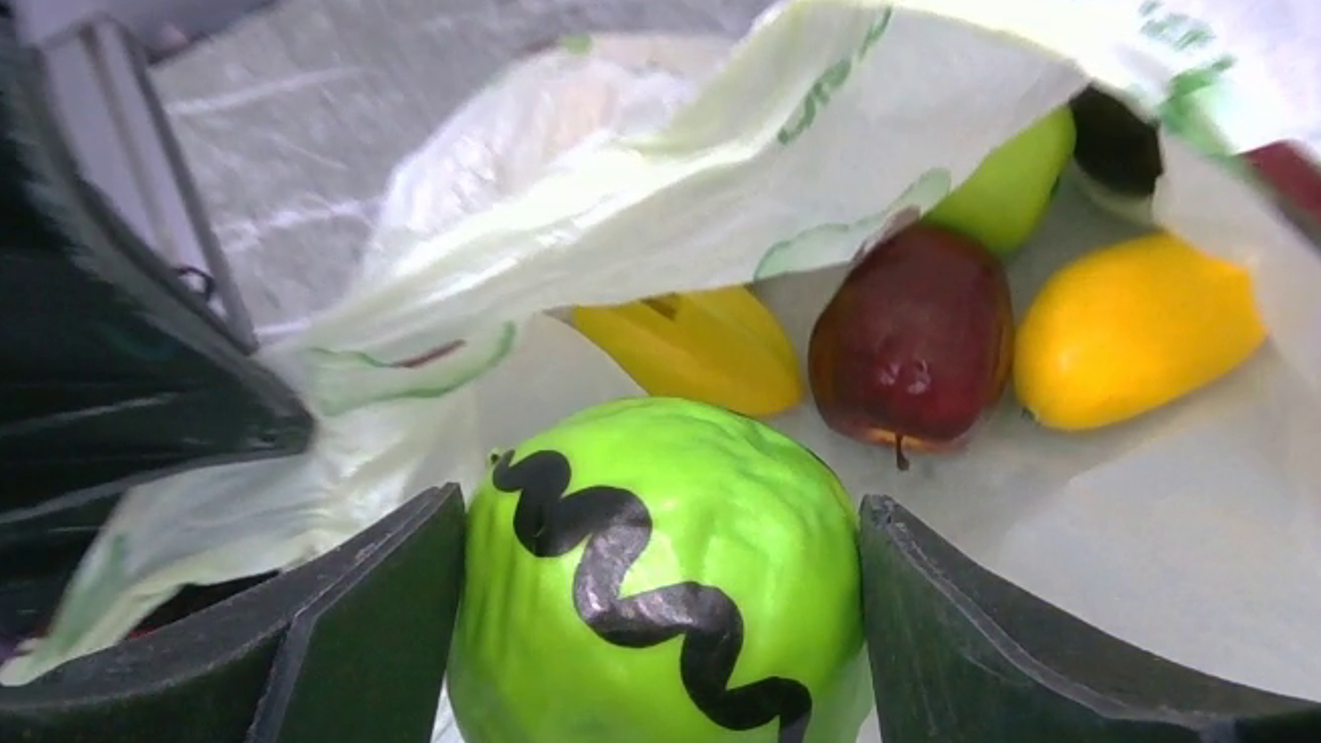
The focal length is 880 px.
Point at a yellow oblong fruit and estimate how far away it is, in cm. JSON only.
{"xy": [1140, 326], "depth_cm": 31.5}
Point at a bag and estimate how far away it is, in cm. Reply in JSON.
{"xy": [1281, 527], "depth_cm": 34.0}
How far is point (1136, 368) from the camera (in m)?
0.315
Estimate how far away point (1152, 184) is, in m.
0.332
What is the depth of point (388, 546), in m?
0.115
